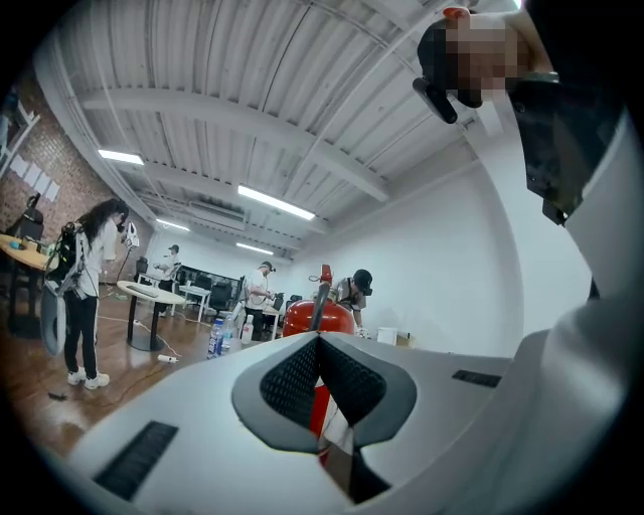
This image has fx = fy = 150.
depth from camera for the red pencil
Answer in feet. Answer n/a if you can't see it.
n/a
Estimate depth: the extinguisher. Answer in feet. Answer n/a if you can't see it.
0.7
